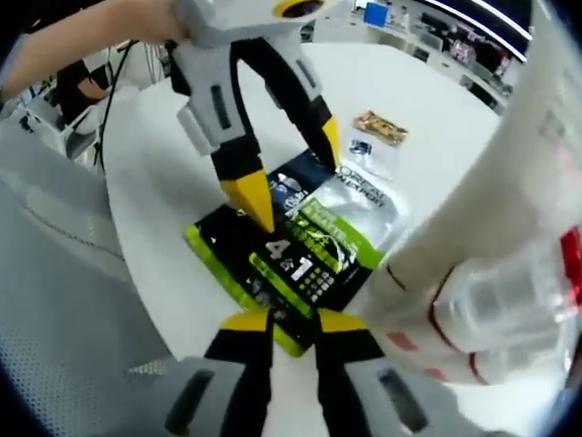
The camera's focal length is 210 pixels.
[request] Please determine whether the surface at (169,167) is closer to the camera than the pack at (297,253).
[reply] no
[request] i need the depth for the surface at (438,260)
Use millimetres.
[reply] Maybe 71 mm.
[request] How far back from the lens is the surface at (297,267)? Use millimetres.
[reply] Its depth is about 138 mm.
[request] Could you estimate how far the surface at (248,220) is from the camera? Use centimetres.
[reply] It's roughly 15.5 cm from the lens.
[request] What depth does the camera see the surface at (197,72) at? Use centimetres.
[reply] Approximately 8.1 cm.
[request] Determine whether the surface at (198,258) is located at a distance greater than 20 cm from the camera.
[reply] no
